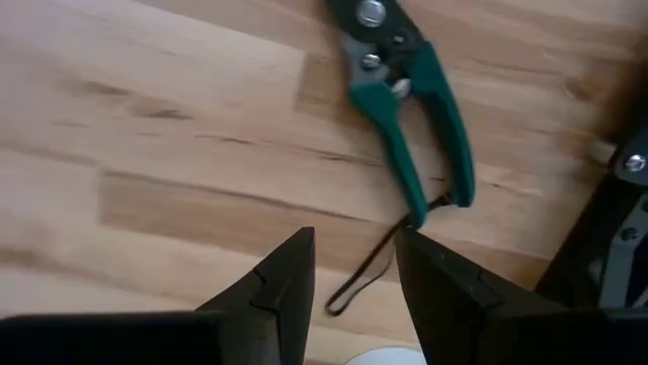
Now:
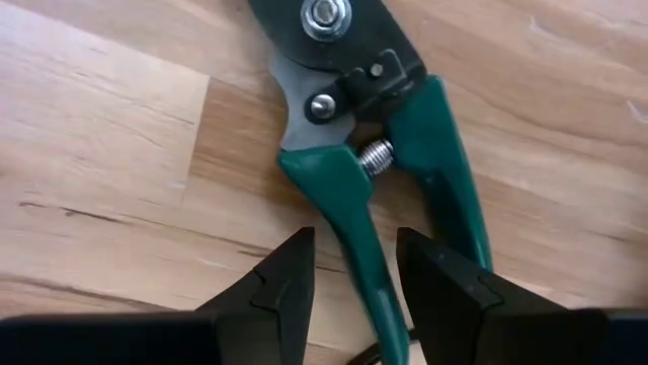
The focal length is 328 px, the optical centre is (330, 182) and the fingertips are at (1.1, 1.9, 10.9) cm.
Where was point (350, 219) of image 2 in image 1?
[389, 121]
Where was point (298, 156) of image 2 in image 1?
[357, 90]
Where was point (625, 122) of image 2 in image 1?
[539, 60]
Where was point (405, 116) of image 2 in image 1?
[414, 63]
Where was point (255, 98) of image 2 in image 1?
[331, 61]
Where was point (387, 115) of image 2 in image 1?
[405, 63]
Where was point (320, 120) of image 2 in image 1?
[368, 68]
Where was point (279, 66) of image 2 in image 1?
[345, 41]
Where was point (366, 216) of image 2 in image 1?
[397, 121]
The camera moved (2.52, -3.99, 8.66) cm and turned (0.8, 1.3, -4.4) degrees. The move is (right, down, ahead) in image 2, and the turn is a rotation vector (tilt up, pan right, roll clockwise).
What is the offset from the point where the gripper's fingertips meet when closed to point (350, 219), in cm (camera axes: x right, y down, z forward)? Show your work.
Match in image 1: (389, 121)
Lens distortion: small
Without the rotation = (389, 121) rotated by (-0.8, -1.3, 4.4) degrees = (386, 130)
Parallax in y = 130 − 219 = -89 px
Pixels from centre = 130 − 182 = -52 px
Depth = (focal length × move down − pixels from centre × move ahead) / parallax = (328 × (-3.99) − (-52) × 8.66) / (-89) = (-1308.72 − (-450.32)) / (-89) = -858.4 / (-89) = 9.6 cm
Right of the camera = (x − centre x) × depth / focal length = (350 − 330) × 9.6 / 328 = 0.6 cm
Down from the camera = (y − centre y) × depth / focal length = (219 − 182) × 9.6 / 328 = 1.1 cm
From the fingertips = (right, down, depth) − fingertips = (0.6, 1.1, 9.6) − (1.1, 1.9, 10.9) = (-0.5, -0.8, -1.3) cm
Would closing now pinch that exact spot? maybe
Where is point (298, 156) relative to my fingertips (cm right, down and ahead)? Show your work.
Match in image 1: (357, 90)
Lens distortion: small
Without the rotation = (357, 90) rotated by (-0.8, -1.3, 4.4) degrees = (356, 97)
Parallax in y = 97 − 156 = -59 px
Pixels from centre = 97 − 182 = -85 px
Depth = (focal length × move down − pixels from centre × move ahead) / parallax = (328 × (-3.99) − (-85) × 8.66) / (-59) = (-1308.72 − (-736.1)) / (-59) = -572.62 / (-59) = 9.7 cm
Right of the camera = (x − centre x) × depth / focal length = (298 − 330) × 9.7 / 328 = -0.9 cm
Down from the camera = (y − centre y) × depth / focal length = (156 − 182) × 9.7 / 328 = -0.8 cm
From the fingertips = (right, down, depth) − fingertips = (-0.9, -0.8, 9.7) − (1.1, 1.9, 10.9) = (-2.0, -2.7, -1.2) cm
Would closing now pinch that exact spot? no
